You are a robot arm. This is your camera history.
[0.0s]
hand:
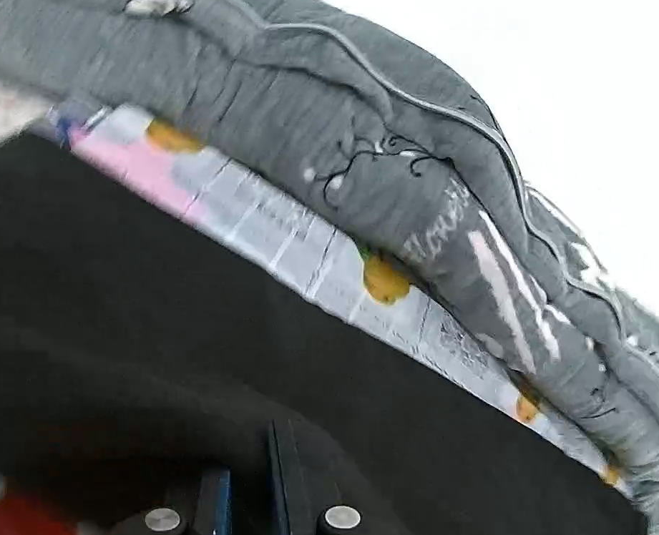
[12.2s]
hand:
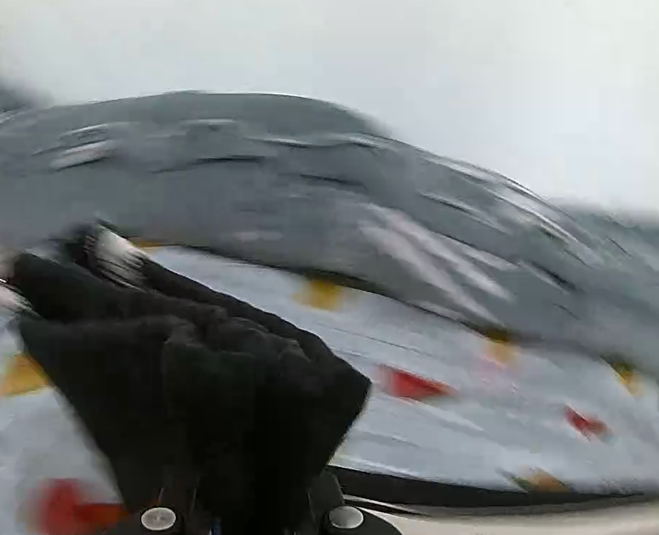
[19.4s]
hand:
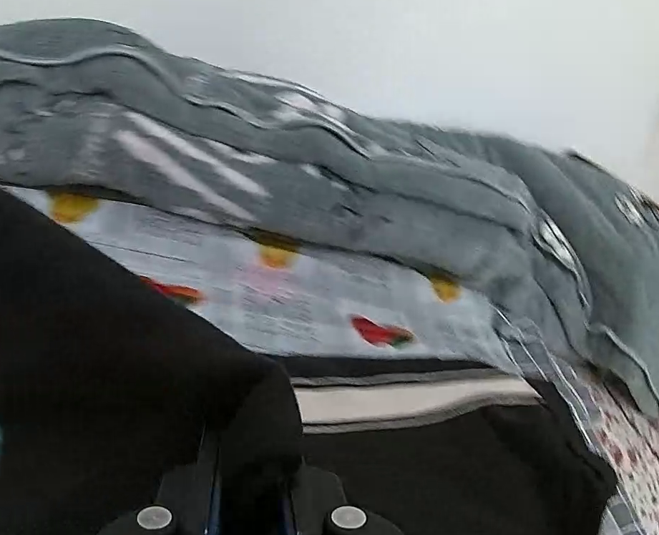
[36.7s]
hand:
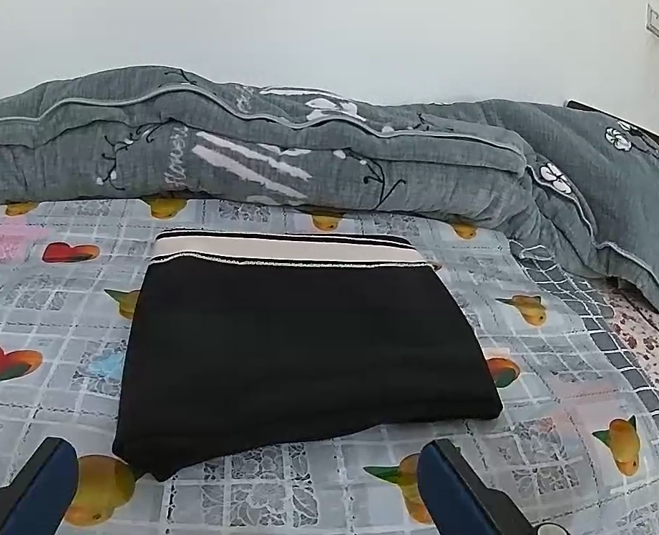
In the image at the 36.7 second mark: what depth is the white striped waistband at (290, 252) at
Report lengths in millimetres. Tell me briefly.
Depth: 490 mm.
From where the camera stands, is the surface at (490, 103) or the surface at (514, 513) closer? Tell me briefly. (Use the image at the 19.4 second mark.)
The nearer one is the surface at (514, 513).
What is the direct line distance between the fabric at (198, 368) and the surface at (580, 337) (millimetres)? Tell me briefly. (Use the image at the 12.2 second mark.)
My estimate is 565 mm.
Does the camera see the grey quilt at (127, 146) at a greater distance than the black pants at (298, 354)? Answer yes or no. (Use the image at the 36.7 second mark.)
yes
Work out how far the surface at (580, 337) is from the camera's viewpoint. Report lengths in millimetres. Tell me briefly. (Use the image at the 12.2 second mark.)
Looks like 523 mm.
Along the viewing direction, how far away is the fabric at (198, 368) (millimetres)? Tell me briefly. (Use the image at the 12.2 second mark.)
Around 107 mm.
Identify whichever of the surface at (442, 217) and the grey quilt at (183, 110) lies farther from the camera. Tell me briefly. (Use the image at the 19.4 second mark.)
The farther one is the surface at (442, 217).
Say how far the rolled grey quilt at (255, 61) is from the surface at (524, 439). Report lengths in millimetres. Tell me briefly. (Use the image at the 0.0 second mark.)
It's about 480 mm.
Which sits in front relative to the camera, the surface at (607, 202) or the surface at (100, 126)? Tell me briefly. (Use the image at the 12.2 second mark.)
That's the surface at (100, 126).
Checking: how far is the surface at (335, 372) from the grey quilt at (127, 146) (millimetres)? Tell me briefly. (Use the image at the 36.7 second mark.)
~514 mm
